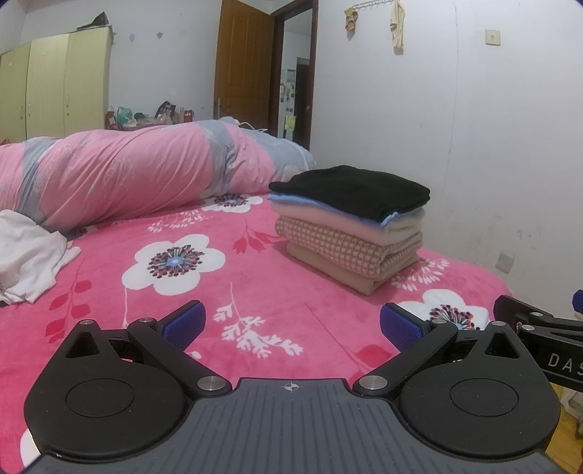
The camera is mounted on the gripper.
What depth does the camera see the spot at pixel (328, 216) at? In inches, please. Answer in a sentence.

Measured from the camera, the spot at pixel (328, 216) is 20 in away.

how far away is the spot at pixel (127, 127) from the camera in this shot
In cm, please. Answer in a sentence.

Looking through the camera, the spot at pixel (127, 127) is about 182 cm away.

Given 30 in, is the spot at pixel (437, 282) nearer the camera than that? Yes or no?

Yes

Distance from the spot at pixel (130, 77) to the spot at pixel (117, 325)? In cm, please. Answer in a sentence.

From the spot at pixel (117, 325) to the spot at pixel (130, 77) it is 244 cm.

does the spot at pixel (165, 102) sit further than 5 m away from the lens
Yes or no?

No

